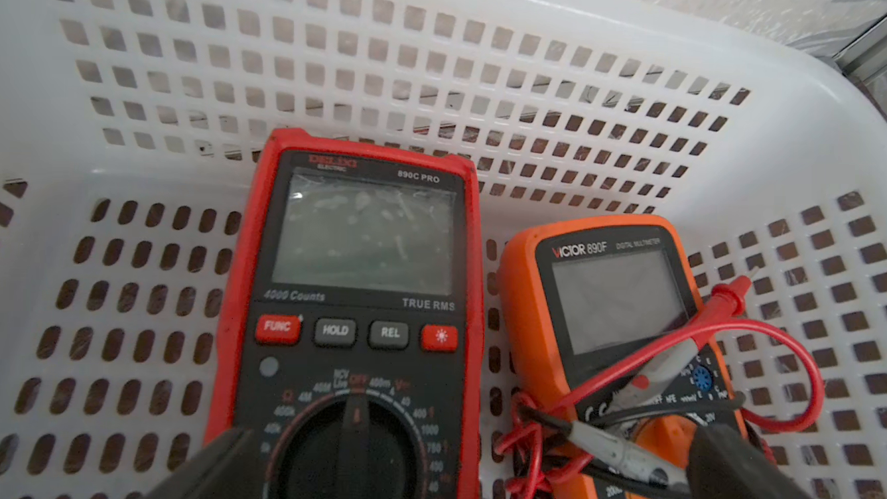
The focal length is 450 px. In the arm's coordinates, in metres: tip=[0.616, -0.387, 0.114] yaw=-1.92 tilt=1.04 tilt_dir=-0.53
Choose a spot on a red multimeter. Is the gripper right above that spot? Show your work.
Red multimeter: pixel (351, 339)
Where the gripper would land: (439, 458)
Offset right in the image ≈ -0.028 m
Offset up in the image ≈ 0.028 m
Image right, in the arm's axes = (cos(yaw), sin(yaw)) = (cos(-1.92), sin(-1.92)) = (-0.342, -0.940)
Image up, in the arm's axes = (-sin(yaw), cos(yaw)) = (0.940, -0.342)
Move = offset right · image right + offset up · image up = -0.028 · (-0.342, -0.940) + 0.028 · (0.940, -0.342) = (0.036, 0.017) m
New position = tip + move = (0.616, -0.387) + (0.036, 0.017) = (0.652, -0.370) m
Distance to move = √(0.036² + 0.017²) = 0.040 m
Lined up (within 0.02 m)? 0.040 ≥ 0.02, so no
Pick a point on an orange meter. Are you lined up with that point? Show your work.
Orange meter: pixel (598, 289)
Where the gripper would land: (439, 458)
Offset right in the image ≈ 0.061 m
Offset up in the image ≈ 0.054 m
Image right, in the arm's axes = (cos(yaw), sin(yaw)) = (cos(-1.92), sin(-1.92)) = (-0.342, -0.940)
Image up, in the arm's axes = (-sin(yaw), cos(yaw)) = (0.940, -0.342)
Move = offset right · image right + offset up · image up = 0.061 · (-0.342, -0.940) + 0.054 · (0.940, -0.342) = (0.030, -0.076) m
New position = tip + move = (0.616, -0.387) + (0.030, -0.076) = (0.646, -0.463) m
Distance to move = √(0.030² + (-0.076)²) = 0.082 m
Lined up (within 0.02 m)? 0.082 ≥ 0.02, so no
